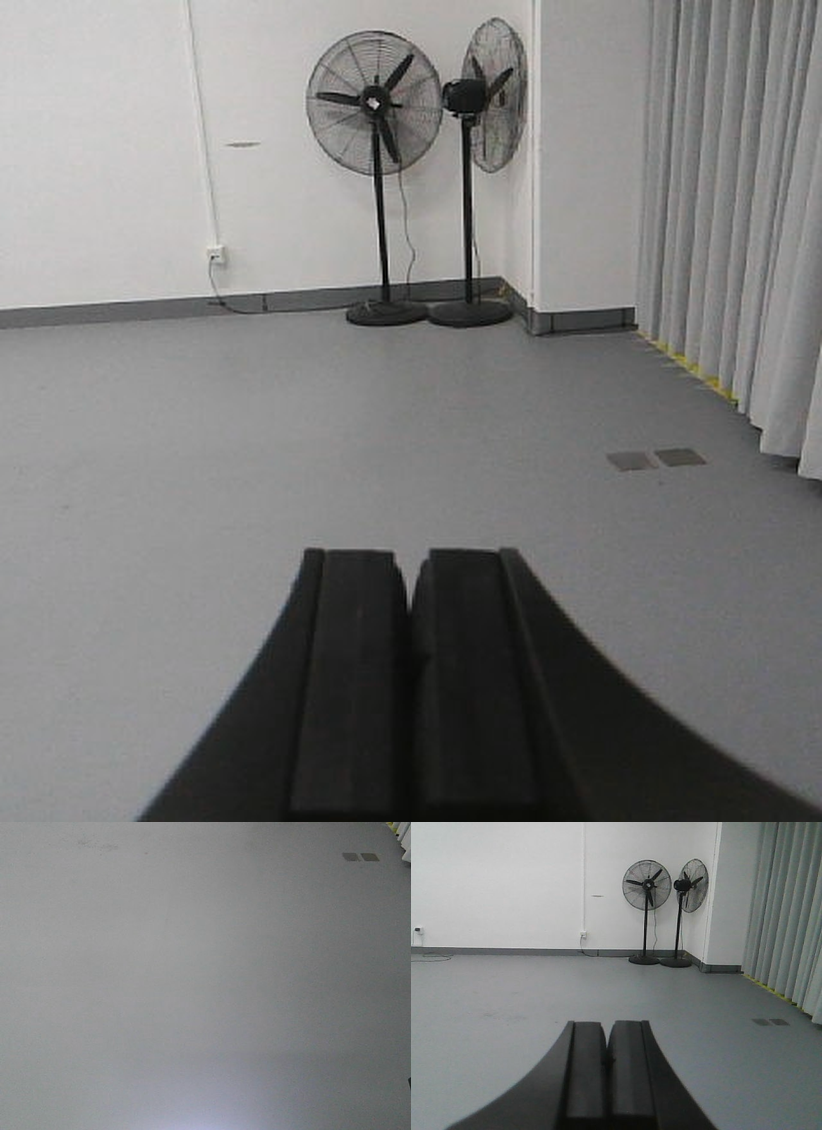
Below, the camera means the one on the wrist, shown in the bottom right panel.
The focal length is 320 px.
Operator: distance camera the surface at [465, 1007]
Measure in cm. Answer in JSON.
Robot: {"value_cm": 248.4}
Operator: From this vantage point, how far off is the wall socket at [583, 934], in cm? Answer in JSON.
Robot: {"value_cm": 408.4}
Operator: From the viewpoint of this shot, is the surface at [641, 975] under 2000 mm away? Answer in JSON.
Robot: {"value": false}
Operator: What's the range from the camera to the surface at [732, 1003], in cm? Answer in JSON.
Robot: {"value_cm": 267.6}
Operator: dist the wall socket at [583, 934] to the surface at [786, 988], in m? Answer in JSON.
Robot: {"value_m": 2.334}
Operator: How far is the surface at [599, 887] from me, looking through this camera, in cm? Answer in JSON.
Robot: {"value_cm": 398.5}
